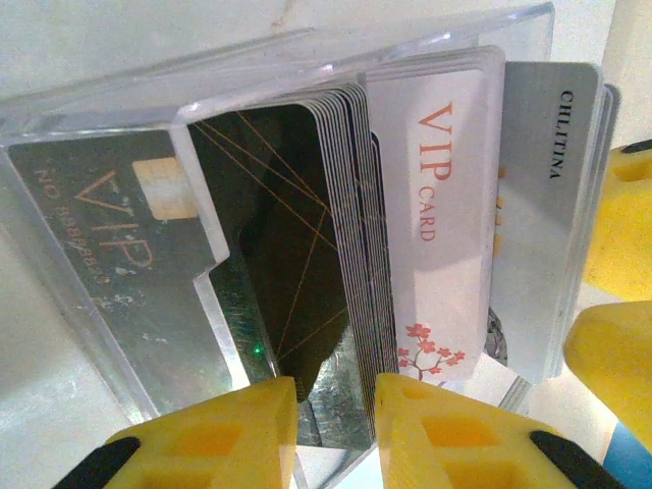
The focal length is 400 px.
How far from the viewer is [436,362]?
0.372 feet

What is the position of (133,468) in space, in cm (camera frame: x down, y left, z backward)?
(3.1, 2.7, -5.6)

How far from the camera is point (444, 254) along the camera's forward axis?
0.313 ft

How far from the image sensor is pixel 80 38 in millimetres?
80

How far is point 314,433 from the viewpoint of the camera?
0.099 m

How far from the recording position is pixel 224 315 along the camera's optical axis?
0.075 m

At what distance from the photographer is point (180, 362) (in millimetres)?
84

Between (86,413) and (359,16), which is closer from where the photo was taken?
(86,413)

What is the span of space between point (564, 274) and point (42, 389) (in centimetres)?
12.6

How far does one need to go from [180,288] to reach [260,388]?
26 millimetres

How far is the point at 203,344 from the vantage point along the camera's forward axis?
7.9cm

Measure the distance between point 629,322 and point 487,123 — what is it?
4.5 cm

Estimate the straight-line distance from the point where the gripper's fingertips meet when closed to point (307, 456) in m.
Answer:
0.107

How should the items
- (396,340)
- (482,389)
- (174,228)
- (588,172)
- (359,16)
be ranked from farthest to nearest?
(482,389) > (359,16) > (396,340) > (588,172) > (174,228)

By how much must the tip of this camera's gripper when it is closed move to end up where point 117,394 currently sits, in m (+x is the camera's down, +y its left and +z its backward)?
(0.004, 0.056, -0.010)

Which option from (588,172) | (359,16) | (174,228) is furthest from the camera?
(359,16)

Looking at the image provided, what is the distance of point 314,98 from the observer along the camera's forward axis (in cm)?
6.1

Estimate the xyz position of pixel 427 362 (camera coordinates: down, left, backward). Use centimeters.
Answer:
(3.4, -2.9, -11.4)

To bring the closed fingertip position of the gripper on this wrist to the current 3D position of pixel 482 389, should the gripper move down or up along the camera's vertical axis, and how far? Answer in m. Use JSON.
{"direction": "down", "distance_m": 0.117}

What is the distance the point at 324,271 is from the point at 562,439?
0.046m

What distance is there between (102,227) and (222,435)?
43 mm

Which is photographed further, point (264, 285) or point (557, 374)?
point (557, 374)

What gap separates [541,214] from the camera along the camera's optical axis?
3.80 inches

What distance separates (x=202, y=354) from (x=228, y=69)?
0.225 feet

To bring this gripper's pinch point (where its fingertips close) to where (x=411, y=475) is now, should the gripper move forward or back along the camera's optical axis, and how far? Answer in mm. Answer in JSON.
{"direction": "back", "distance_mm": 36}

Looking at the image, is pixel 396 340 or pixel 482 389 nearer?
pixel 396 340

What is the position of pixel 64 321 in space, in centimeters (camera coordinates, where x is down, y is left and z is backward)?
(1.7, 5.9, -8.9)
